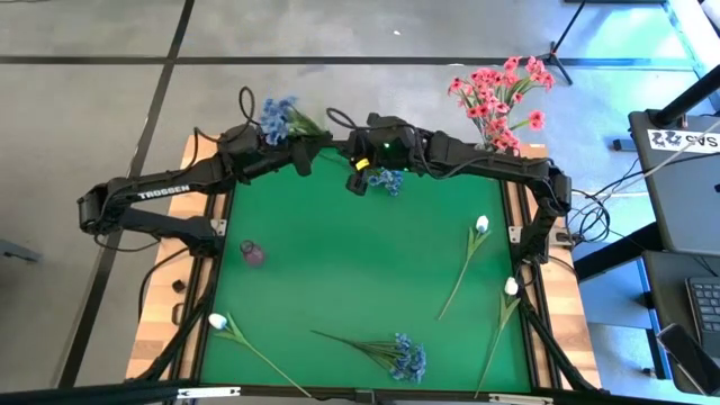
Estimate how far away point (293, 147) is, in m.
0.70
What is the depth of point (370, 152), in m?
0.73
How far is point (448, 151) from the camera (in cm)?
67.1
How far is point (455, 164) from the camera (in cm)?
66.1
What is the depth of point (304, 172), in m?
0.71
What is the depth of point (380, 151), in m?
0.74
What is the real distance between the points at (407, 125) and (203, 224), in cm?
60.0
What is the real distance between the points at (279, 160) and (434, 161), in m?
0.32
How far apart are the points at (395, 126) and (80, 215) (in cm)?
63.1
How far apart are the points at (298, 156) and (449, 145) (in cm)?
28.9
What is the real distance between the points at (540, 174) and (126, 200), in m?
0.77
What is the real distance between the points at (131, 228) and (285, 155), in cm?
37.7
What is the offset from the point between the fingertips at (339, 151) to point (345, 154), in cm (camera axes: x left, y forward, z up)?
-1.7, -3.0, -1.2
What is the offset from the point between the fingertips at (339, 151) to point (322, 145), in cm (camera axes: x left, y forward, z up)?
3.3, -6.3, 0.3
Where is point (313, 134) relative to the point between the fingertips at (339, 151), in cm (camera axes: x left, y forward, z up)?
5.5, -4.6, 3.1
